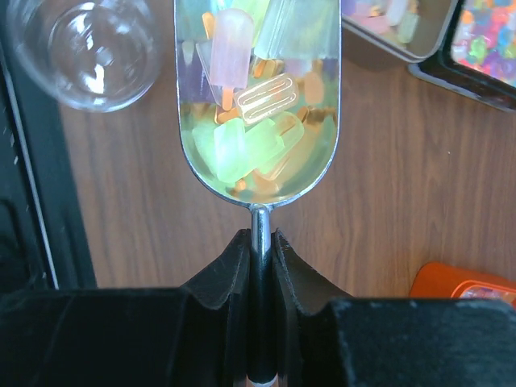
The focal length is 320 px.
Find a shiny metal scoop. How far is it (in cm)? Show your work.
Pixel: (301, 42)
Edges: (193, 170), (326, 170)
Size in pixels = 326 - 193 = 133 px
Physical size ≈ 5.1 cm
Distance = focal length * physical size / size in pixels = 320 * 5.1 / 133 = 12.3 cm
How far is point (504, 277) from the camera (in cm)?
44.6
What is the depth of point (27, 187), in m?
0.249
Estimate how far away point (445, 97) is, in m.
0.351
